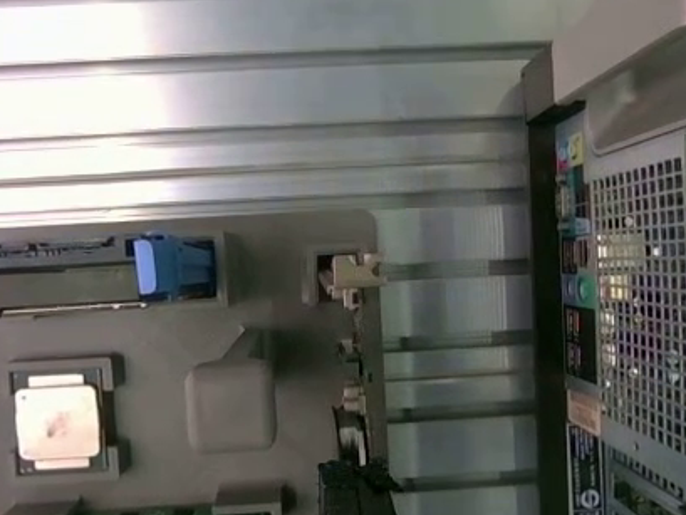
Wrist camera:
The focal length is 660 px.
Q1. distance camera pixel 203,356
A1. 355 millimeters

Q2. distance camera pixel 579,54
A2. 289 millimeters

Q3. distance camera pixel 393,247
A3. 368 millimeters

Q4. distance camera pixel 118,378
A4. 348 millimeters

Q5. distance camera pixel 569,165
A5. 340 millimeters

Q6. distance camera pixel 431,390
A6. 369 millimeters

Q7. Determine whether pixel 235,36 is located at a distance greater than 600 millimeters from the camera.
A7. no

